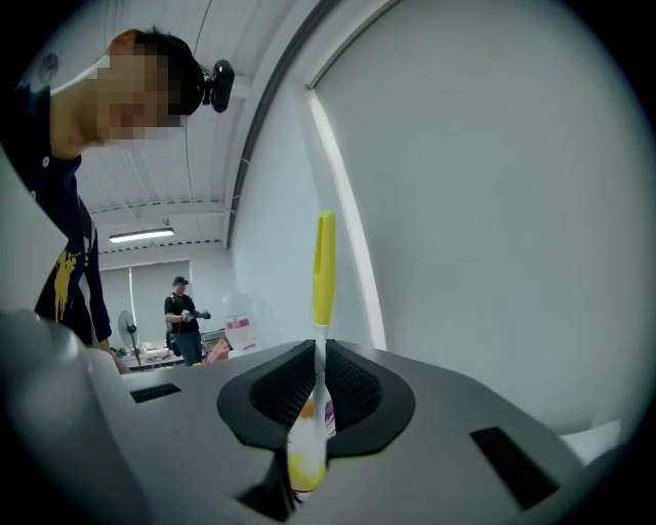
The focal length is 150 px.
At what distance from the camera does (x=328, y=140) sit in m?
0.620

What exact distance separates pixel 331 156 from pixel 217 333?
3.525 meters

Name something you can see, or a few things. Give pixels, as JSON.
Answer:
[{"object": "brush", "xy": [323, 270]}]

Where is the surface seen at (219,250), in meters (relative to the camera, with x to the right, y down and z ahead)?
(-2.618, -0.280, 3.336)

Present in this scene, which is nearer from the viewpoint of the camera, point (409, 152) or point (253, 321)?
point (409, 152)

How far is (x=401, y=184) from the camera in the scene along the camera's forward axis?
417 millimetres

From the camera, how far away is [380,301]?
1.696 feet

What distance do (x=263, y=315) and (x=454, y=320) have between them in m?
1.313

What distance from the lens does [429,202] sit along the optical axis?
1.184ft

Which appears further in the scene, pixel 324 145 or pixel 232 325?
pixel 232 325

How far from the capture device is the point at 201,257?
307.2 cm

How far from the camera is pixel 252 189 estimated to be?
1.284 m

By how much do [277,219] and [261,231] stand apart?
311mm

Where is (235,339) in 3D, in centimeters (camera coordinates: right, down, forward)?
(-74.4, 62.9, 107.0)

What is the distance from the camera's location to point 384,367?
67 mm

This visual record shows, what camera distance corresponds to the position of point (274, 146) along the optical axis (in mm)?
834

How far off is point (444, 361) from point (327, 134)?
1.011 meters

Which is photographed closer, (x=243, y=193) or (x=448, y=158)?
(x=448, y=158)
